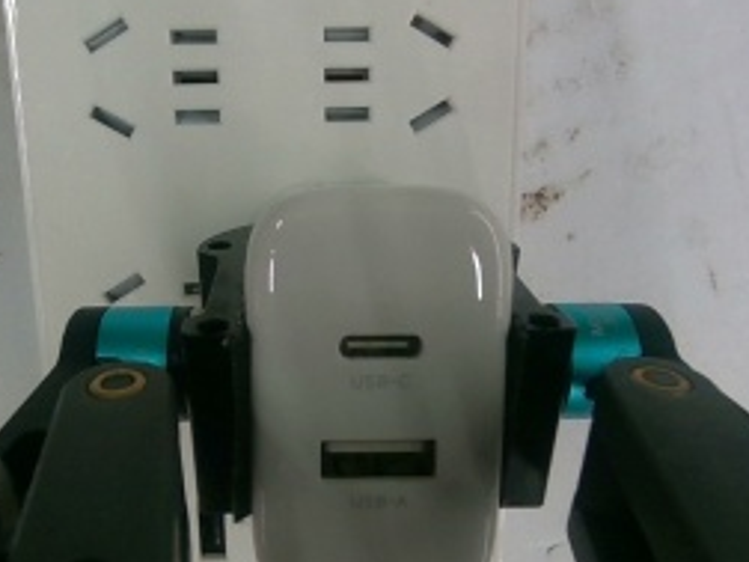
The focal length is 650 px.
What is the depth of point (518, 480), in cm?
8.8
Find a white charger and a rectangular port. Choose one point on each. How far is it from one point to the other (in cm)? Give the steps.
White charger: at (375, 272), depth ≈ 8.2 cm
Rectangular port: at (358, 346), depth ≈ 8.1 cm
Difference in the image plane ≈ 1.0 cm
Depth difference = 8.2 − 8.1 = 0.1 cm
Straight-line distance = √(difference in the image plane² + depth difference²) = √(1.0² + 0.1²) = 1.0 cm
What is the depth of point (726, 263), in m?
0.147
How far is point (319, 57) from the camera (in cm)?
10.7
